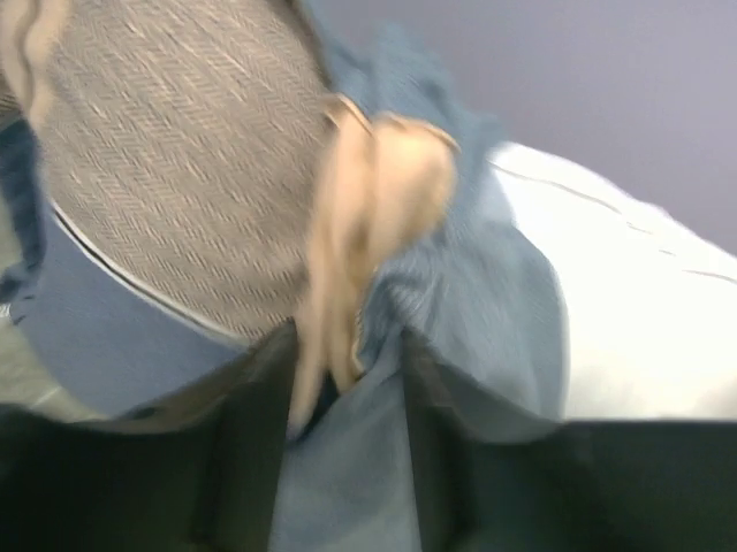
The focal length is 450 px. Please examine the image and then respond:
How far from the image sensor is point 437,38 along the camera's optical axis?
399mm

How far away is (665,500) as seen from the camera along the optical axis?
0.030m

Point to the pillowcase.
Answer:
[347,461]

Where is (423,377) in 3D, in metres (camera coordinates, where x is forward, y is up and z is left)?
(0.098, -0.021, -0.012)

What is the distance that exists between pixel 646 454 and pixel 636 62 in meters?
0.439

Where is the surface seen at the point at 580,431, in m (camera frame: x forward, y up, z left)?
(0.033, -0.011, -0.016)

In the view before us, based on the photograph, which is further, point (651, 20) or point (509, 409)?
point (651, 20)

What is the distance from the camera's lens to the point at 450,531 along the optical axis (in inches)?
2.68

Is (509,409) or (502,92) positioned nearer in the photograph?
(509,409)

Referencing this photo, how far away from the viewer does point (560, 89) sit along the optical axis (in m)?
0.414

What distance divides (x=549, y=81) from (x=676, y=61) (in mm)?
96

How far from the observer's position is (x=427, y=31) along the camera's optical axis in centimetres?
39.4

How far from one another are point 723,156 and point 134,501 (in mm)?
555

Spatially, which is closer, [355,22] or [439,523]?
[439,523]

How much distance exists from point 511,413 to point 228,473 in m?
0.049

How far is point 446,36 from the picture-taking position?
39.4cm

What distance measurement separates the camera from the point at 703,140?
424mm

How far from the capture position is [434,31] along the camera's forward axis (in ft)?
1.288
